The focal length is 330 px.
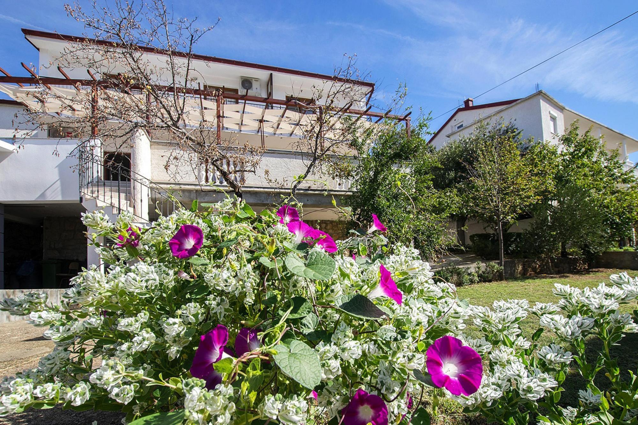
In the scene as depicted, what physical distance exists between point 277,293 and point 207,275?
8.7 inches

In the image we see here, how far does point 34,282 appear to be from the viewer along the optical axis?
31.0ft

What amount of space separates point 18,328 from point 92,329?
5.05 m

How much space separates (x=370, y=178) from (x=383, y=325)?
6602mm

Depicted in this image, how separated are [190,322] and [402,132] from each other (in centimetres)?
728

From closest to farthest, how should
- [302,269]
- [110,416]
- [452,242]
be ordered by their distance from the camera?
[302,269]
[110,416]
[452,242]

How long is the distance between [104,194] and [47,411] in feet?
20.2

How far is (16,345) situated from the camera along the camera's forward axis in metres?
3.33

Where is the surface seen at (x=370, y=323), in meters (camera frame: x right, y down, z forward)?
(0.16, 0.34, 1.03)

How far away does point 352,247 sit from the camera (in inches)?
59.6

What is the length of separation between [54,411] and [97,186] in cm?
604

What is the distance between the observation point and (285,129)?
11.7 metres

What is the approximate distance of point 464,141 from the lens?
49.9 feet

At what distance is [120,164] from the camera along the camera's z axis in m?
6.11

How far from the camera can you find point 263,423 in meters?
0.79

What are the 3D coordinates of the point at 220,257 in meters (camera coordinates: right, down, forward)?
(-0.38, 0.17, 1.30)

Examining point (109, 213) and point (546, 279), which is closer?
point (109, 213)

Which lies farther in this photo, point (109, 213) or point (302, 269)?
point (109, 213)

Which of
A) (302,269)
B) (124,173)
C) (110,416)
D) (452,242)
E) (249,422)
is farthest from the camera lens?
(124,173)

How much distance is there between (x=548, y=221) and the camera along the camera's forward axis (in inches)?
404

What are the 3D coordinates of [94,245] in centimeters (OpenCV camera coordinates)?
(-90, 13, 133)

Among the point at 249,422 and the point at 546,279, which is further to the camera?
the point at 546,279

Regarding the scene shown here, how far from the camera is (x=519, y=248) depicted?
37.6 feet
